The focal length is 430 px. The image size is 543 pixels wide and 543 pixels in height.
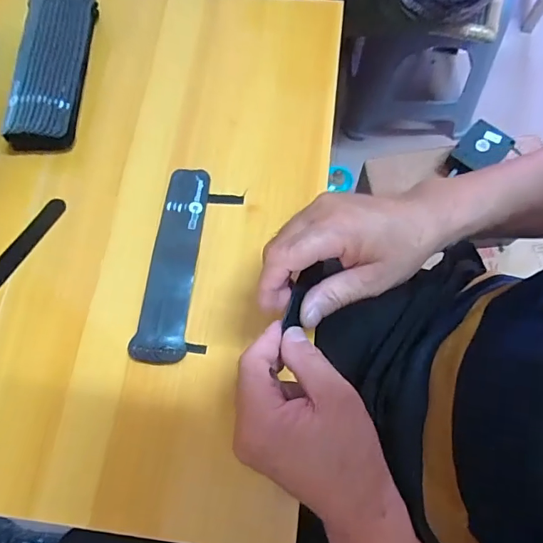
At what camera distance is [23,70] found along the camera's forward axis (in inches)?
18.22

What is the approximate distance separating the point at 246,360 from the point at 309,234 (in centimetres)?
9.0

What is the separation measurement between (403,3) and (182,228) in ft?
1.752

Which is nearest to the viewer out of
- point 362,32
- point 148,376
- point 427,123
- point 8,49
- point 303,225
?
point 303,225

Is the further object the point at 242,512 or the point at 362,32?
the point at 362,32

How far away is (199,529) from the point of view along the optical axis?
328 mm

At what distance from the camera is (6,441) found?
333 millimetres

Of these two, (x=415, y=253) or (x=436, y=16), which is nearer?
(x=415, y=253)

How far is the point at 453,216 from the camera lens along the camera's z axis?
31.3cm

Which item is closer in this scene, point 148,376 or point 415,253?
point 415,253

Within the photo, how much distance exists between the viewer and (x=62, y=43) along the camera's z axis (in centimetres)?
48.8

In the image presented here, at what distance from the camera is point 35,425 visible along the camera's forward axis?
34.7 cm

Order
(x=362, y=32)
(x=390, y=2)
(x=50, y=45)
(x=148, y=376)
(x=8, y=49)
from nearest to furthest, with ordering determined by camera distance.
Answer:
(x=148, y=376), (x=50, y=45), (x=8, y=49), (x=390, y=2), (x=362, y=32)

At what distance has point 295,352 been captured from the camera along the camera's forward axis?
0.278 metres

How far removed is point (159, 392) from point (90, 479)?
0.289 ft

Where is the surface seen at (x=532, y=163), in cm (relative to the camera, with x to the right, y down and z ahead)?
(20.1, -8.1, 34.7)

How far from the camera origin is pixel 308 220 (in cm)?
29.6

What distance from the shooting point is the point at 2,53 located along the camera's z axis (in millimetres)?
530

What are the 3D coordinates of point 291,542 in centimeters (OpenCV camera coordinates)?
(1.6, 21.8, 32.7)

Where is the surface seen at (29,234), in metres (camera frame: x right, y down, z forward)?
(-0.244, -0.036, 0.434)

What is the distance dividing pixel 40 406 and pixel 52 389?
1.7cm

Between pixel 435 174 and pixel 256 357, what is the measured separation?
2.061 feet

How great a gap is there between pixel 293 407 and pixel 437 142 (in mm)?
1007
